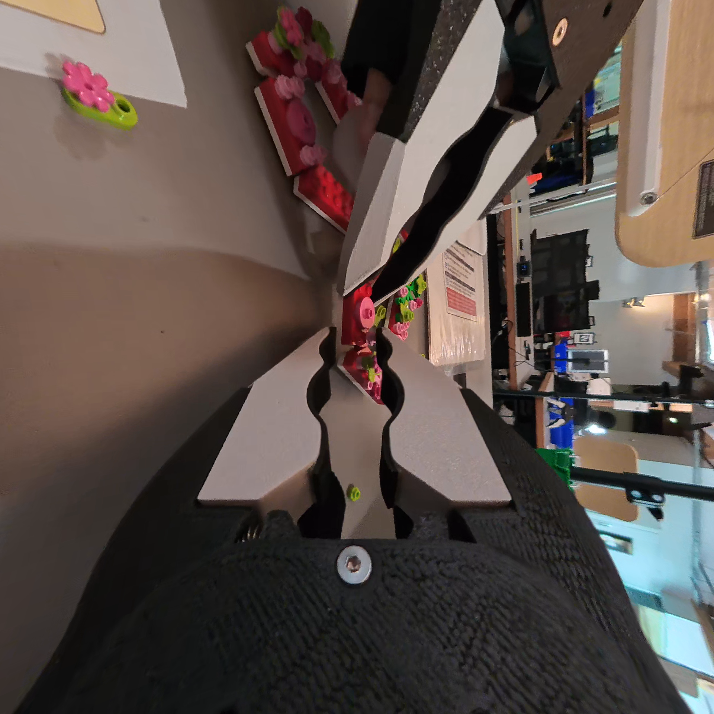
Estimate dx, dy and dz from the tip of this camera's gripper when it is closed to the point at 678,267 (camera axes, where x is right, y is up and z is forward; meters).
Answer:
(5.178, 1.429, 4.677)

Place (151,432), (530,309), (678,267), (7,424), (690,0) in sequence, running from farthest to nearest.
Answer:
(678,267) > (530,309) > (690,0) > (151,432) > (7,424)

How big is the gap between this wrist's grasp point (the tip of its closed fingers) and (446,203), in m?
0.071

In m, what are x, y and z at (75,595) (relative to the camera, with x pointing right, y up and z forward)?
(-0.074, -0.063, 0.079)

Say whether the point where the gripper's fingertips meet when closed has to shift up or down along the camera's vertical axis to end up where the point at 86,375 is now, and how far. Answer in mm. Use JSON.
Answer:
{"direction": "down", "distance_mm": 19}

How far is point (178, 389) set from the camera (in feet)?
0.329

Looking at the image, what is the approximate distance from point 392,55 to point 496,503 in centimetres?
13.5

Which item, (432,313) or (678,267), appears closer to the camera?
(432,313)

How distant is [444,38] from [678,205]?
372 mm

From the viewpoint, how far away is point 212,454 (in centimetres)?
7.4

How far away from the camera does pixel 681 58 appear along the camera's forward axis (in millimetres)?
258

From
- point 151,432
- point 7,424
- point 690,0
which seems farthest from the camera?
point 690,0

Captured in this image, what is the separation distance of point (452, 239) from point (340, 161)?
0.062 meters

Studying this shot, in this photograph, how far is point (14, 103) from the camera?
7.2 cm

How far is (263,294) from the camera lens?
12.9 cm

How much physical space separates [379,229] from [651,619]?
25.703ft

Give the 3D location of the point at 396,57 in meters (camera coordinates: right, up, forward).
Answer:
(0.013, 0.097, 0.097)

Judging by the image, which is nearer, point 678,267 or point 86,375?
point 86,375

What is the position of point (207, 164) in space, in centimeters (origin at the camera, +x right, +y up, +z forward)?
(-5.5, 7.0, 10.9)

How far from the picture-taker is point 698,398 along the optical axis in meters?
1.112

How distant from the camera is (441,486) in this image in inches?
2.61

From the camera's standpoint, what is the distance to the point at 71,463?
0.259 feet

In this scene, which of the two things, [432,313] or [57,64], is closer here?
[57,64]

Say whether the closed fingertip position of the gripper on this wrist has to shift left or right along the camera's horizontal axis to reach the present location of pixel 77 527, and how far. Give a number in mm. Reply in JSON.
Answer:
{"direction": "left", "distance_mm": 74}

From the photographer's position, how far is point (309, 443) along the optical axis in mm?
77

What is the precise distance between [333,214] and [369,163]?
50 mm

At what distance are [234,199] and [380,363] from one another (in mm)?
88
